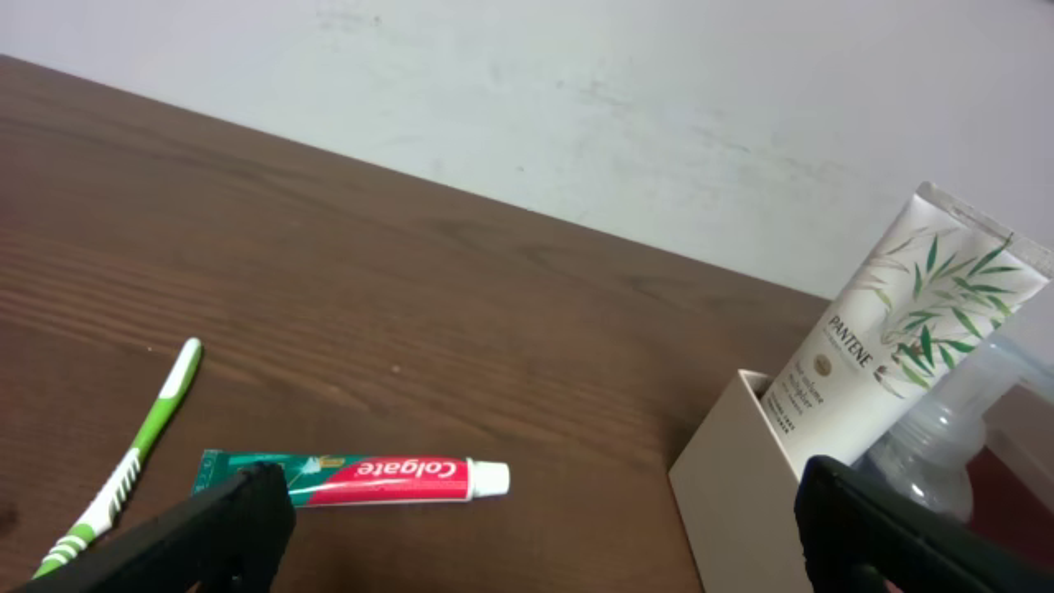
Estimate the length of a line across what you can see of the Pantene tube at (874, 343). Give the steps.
True size ≈ 12.5 cm
Edges: (780, 437), (996, 222)
Size in pixels = √((996 − 780)² + (437 − 222)²) = 305 px
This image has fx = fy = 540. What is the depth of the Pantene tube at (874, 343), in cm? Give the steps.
Distance from the camera = focal length × true size / size in pixels = 540 × 12.5 / 305 = 22.1 cm
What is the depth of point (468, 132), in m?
0.58
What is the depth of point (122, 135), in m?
0.48
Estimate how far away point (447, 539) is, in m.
0.26
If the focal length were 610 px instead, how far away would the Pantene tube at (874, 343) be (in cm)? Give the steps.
Distance from the camera = focal length × true size / size in pixels = 610 × 12.5 / 305 = 25.0 cm
